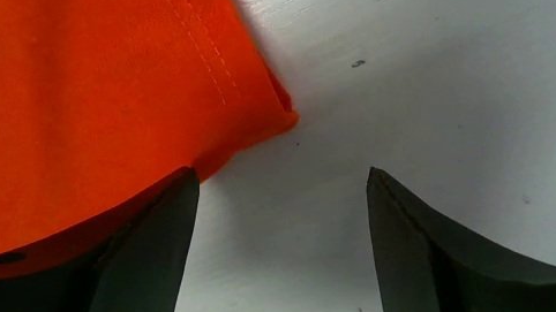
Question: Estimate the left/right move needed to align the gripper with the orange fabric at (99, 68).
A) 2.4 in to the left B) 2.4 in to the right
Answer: A

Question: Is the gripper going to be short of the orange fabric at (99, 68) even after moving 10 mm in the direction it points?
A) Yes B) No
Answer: A

